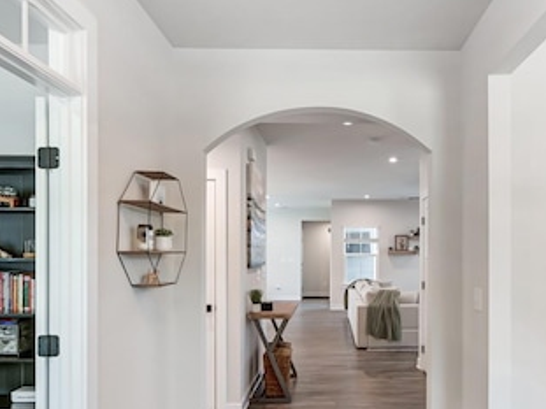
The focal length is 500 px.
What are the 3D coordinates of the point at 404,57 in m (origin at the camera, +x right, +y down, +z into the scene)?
(0.85, -0.93, 3.21)

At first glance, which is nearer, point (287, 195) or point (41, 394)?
point (41, 394)

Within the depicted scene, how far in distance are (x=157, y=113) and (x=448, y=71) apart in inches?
71.2

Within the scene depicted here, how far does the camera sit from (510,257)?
2474 millimetres

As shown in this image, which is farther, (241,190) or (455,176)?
(241,190)

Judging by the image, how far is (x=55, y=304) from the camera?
208cm

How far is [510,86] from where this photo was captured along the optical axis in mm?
2559

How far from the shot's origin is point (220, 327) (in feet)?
13.9

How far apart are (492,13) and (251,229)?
2.83 meters

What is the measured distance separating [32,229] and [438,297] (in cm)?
257

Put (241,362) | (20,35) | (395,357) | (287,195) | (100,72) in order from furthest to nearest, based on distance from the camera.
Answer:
(287,195) → (395,357) → (241,362) → (100,72) → (20,35)

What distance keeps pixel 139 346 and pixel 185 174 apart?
1135 millimetres

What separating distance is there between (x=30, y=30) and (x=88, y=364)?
133 cm

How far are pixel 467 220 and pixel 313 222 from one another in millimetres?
11310

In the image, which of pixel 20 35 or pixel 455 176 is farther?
pixel 455 176

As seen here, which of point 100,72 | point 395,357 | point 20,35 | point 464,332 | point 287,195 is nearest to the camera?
point 20,35

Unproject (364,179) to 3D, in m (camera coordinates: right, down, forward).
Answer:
(1.64, -0.41, 8.75)

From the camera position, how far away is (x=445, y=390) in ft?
9.75

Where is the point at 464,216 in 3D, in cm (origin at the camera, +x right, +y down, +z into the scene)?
(117, 8, 293)

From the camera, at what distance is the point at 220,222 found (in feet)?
14.4

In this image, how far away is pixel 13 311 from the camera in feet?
9.93

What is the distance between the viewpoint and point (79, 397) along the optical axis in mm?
2032

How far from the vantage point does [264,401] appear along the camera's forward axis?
14.9ft
